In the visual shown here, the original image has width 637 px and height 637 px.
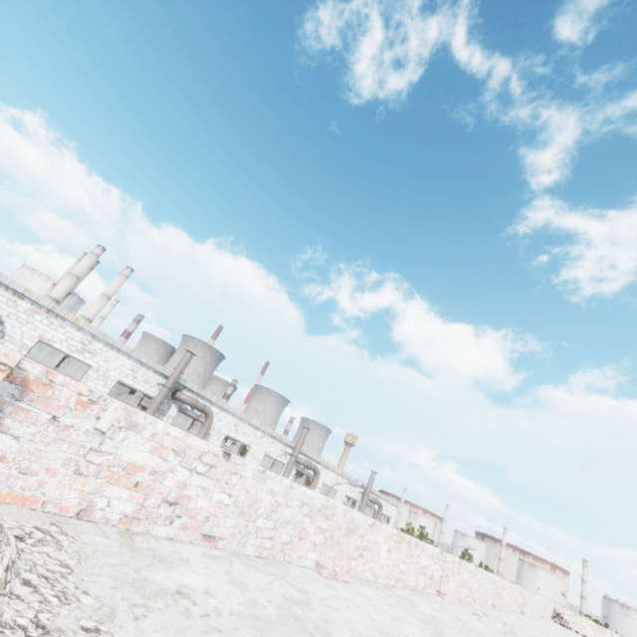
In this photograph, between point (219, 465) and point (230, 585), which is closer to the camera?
point (230, 585)

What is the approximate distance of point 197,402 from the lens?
2175cm

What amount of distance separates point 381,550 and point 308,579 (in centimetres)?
217

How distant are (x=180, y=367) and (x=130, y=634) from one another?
21.3 metres

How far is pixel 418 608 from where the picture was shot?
4707 mm

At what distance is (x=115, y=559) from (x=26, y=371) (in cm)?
134

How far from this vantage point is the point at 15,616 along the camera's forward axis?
124 centimetres

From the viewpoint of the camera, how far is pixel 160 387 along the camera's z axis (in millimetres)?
21281

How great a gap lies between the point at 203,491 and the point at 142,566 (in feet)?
2.93

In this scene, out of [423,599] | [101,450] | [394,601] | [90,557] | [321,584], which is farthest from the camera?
[423,599]

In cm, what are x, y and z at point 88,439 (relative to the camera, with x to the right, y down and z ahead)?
(-169, 89, 234)

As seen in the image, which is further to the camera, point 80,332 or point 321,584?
point 80,332

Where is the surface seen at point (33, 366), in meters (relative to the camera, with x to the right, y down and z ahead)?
(-1.90, 0.32, 2.12)

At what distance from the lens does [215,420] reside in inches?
949

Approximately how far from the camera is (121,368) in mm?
19641

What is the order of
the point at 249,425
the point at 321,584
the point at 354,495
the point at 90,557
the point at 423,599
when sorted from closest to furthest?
the point at 90,557, the point at 321,584, the point at 423,599, the point at 249,425, the point at 354,495

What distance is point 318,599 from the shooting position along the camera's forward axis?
10.1ft

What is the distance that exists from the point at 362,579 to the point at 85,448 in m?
4.51

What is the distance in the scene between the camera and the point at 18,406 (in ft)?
6.80

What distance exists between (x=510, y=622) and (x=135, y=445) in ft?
35.1

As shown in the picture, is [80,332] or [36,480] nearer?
[36,480]

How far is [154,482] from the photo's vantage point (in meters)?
2.67

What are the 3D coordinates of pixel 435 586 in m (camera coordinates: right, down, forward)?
(2.42, 5.55, 6.59)
